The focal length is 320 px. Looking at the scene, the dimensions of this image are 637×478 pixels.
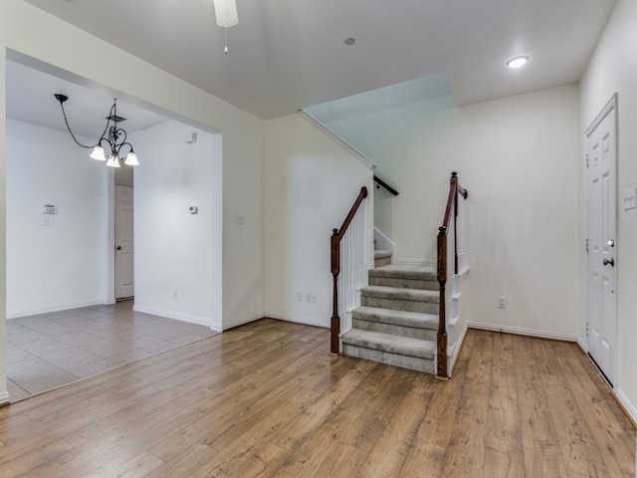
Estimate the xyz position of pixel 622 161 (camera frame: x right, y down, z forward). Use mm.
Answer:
(2098, -532, 2189)

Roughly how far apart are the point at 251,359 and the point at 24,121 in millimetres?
4781

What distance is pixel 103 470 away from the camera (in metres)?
1.56

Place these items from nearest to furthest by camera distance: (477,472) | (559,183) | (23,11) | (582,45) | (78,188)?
(477,472)
(23,11)
(582,45)
(559,183)
(78,188)

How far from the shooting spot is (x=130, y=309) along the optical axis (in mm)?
5043

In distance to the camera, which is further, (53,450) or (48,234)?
(48,234)

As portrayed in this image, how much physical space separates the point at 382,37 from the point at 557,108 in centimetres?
223

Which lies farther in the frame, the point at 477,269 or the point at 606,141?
the point at 477,269

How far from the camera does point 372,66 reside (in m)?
3.08

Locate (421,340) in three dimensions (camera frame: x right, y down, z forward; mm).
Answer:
(944, 926, 2908)

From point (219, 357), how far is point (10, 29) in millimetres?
2950

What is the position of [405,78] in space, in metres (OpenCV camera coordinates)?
(0.91, -1.67, 3.30)

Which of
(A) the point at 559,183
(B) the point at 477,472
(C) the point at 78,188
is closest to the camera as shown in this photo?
(B) the point at 477,472

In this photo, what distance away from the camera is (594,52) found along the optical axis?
8.99 feet

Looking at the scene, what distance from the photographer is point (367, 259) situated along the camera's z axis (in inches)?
145

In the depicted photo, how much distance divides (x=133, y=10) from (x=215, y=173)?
5.96ft

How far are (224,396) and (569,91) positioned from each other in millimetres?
4457

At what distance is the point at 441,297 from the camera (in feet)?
8.54

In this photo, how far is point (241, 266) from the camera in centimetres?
415

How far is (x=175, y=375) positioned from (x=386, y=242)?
9.69 ft

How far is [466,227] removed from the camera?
3.83 meters

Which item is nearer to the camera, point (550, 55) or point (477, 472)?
point (477, 472)

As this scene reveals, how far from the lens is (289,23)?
8.02 feet
